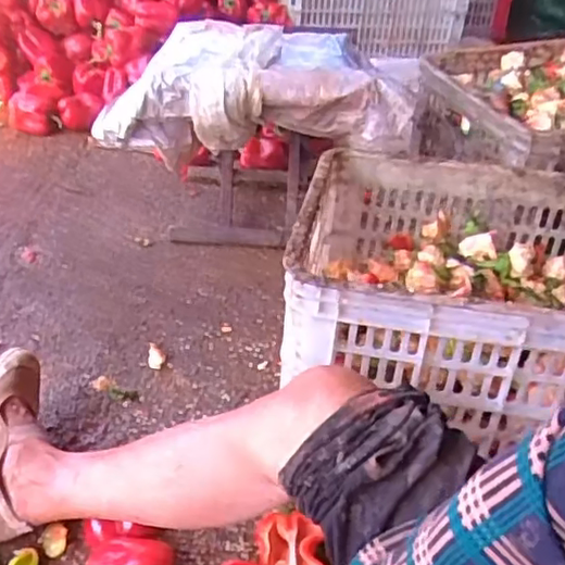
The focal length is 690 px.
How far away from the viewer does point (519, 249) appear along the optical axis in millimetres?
902

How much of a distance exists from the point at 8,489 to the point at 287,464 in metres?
0.363

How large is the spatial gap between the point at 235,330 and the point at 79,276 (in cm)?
29.6

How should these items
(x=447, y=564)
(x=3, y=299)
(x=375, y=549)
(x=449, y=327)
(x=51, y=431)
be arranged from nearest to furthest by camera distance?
(x=447, y=564) < (x=375, y=549) < (x=449, y=327) < (x=51, y=431) < (x=3, y=299)

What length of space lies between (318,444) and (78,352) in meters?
0.594

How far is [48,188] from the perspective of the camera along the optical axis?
4.663 feet

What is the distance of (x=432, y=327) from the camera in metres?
0.635

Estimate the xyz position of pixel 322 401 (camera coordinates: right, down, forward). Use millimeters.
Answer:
(32, 98, 568)

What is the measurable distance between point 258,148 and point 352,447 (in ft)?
3.288

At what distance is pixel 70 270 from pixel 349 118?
537 mm

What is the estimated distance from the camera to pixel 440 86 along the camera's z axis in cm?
126.1

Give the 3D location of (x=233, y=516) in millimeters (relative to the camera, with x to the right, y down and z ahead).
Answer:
(-45, 214, 628)

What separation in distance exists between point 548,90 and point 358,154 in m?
0.514

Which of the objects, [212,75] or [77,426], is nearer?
[77,426]

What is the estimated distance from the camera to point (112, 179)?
4.789ft

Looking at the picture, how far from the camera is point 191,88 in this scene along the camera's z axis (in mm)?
1096

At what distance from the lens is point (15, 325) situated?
107.2 cm

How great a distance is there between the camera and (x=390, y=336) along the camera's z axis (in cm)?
66.0

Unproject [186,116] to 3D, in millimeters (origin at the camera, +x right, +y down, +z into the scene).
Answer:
(-156, -267, 1122)

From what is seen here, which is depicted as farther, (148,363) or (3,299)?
(3,299)

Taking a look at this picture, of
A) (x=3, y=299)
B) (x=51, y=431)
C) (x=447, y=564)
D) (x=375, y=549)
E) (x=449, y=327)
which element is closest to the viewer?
(x=447, y=564)

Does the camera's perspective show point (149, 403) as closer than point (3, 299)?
Yes

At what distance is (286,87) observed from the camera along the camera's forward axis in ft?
3.660
